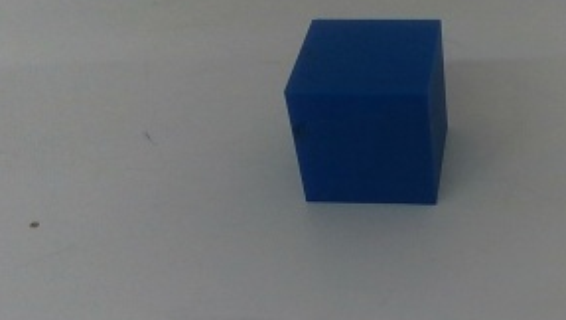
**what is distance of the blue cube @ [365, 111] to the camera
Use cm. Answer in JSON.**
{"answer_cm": 31.1}

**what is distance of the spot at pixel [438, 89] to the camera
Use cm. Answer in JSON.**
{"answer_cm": 33.6}

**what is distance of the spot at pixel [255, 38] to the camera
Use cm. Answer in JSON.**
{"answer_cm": 45.0}

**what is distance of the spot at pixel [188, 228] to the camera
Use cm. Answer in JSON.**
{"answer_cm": 34.2}

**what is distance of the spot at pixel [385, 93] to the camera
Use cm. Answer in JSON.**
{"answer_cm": 30.5}

